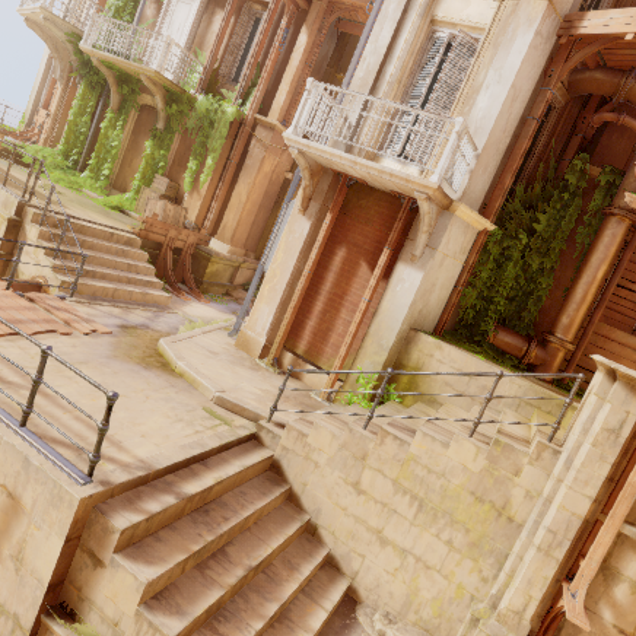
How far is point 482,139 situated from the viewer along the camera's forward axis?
8328 mm

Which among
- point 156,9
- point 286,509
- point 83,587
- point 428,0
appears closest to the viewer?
point 83,587

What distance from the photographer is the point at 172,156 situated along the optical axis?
55.5 ft

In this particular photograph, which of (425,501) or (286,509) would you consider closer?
(425,501)

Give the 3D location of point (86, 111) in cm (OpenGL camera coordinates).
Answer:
(-855, 773, -1825)

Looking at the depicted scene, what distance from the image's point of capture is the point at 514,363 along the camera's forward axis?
371 inches

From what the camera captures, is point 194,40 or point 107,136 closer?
point 194,40

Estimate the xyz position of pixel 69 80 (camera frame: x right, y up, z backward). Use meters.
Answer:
(-10.19, 9.82, -20.25)

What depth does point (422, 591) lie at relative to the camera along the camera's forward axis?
635cm

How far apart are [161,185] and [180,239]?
325cm

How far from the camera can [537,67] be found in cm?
834

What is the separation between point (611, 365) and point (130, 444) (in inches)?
228

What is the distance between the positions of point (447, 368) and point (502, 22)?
21.4 ft

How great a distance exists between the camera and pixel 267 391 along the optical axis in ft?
28.8

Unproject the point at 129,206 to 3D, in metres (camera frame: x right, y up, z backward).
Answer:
(-6.37, 3.82, -16.57)

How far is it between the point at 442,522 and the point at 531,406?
2937mm

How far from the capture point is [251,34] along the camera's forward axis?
16239 mm

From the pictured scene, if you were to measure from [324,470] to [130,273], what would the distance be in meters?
7.62

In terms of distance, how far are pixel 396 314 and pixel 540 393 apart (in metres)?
2.93

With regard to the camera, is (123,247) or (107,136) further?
(107,136)

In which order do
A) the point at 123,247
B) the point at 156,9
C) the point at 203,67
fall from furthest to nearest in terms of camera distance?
the point at 156,9 → the point at 203,67 → the point at 123,247

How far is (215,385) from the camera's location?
8.02 m

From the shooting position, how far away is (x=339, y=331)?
32.3 ft
